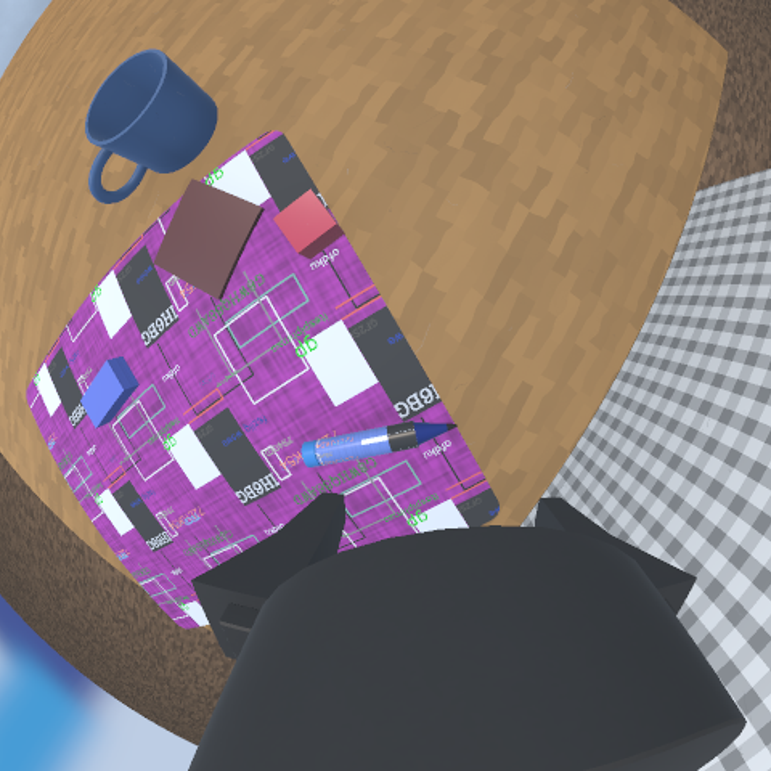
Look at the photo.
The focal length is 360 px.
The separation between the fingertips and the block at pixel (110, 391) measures 11.0 inches.
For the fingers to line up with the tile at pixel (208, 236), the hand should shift 6.2 inches to the left.
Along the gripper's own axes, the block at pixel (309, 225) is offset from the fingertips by 2.8 inches to the left, 4.4 inches up and 4.2 inches forward.
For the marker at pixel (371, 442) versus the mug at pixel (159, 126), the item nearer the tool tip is the marker.
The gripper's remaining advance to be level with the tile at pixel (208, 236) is 5.1 inches.
